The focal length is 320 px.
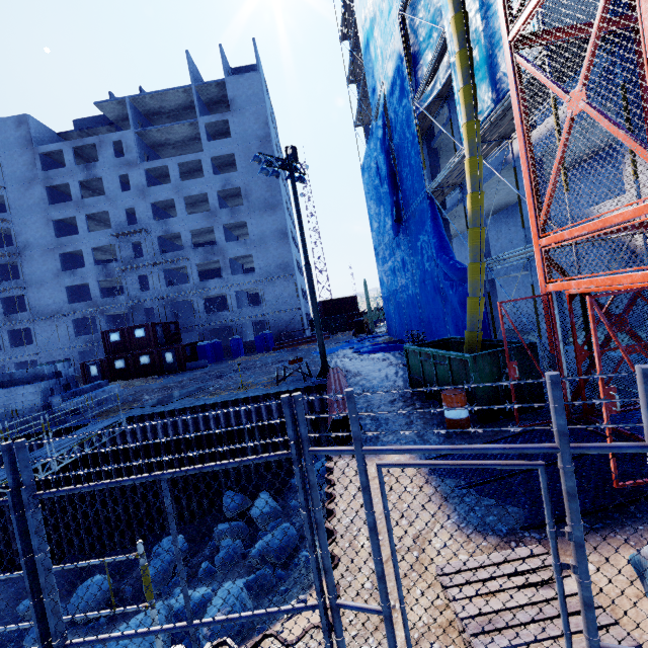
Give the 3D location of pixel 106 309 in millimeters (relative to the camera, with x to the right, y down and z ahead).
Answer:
(-26184, -1770, 39062)

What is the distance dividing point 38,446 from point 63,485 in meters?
2.21

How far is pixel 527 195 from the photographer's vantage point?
655cm

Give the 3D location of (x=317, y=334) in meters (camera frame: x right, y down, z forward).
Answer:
(-0.32, 0.52, 15.87)

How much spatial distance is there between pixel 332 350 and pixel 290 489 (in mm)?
13568

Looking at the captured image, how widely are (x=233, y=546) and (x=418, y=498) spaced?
8685mm

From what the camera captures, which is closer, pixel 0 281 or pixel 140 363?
pixel 140 363

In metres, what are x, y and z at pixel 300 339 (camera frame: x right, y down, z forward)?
(-2.62, 1.73, 35.72)

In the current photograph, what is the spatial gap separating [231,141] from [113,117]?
1667 centimetres

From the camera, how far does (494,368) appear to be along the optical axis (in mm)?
7773

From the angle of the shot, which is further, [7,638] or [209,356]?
[209,356]

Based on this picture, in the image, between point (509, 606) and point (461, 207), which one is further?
point (461, 207)

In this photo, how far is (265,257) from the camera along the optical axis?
127ft

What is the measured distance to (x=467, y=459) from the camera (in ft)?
20.3

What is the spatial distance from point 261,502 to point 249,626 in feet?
22.9

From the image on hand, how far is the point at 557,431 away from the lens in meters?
1.74

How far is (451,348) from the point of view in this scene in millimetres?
11516

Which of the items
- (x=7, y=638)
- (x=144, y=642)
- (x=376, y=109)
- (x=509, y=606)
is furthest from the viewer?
(x=376, y=109)

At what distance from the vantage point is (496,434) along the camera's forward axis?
7098 mm

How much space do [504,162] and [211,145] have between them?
1428 inches

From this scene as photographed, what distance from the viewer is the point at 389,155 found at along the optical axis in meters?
19.0

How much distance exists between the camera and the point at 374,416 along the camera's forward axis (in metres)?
9.45

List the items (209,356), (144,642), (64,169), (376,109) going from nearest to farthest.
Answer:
(144,642) → (376,109) → (209,356) → (64,169)
